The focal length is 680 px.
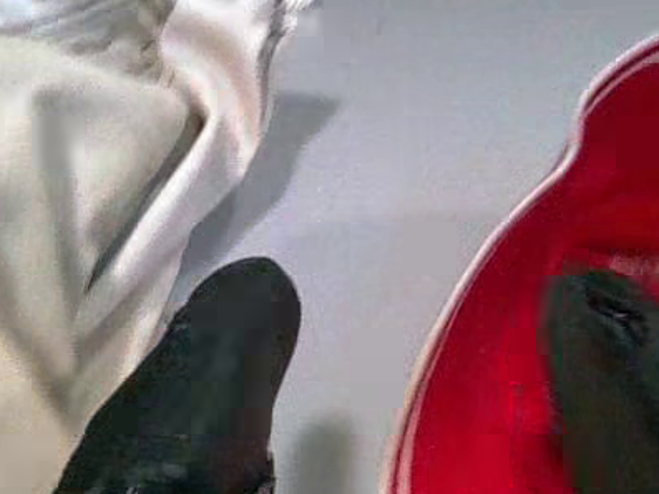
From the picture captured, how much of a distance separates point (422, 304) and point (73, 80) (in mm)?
128

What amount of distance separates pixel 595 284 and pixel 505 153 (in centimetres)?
24.3

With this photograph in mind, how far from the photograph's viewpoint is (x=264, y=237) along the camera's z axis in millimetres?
260

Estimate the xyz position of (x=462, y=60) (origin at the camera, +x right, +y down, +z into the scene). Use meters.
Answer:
(0.086, -0.121, 0.436)

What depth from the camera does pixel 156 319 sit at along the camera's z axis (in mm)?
209

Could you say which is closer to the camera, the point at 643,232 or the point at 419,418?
the point at 419,418

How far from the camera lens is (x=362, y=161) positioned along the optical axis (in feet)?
1.028

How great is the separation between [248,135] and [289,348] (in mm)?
159

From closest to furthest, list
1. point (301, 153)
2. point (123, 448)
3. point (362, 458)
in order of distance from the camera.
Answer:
1. point (123, 448)
2. point (362, 458)
3. point (301, 153)

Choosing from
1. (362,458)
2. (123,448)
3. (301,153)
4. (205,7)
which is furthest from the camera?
(301,153)

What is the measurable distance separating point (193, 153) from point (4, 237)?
81 mm

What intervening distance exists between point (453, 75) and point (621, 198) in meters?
0.236

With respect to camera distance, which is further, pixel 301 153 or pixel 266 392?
pixel 301 153

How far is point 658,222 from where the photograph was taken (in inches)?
7.58

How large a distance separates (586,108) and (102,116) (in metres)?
0.132

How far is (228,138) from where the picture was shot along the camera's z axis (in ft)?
0.776

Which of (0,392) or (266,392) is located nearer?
(266,392)

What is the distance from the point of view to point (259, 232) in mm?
262

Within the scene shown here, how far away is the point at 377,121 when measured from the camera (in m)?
0.352

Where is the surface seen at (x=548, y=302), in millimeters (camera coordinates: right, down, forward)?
(32, 8, 99)

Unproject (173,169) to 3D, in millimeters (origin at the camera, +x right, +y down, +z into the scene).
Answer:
(-48, -24, 214)

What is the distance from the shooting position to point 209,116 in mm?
230

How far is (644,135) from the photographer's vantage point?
18.2 centimetres
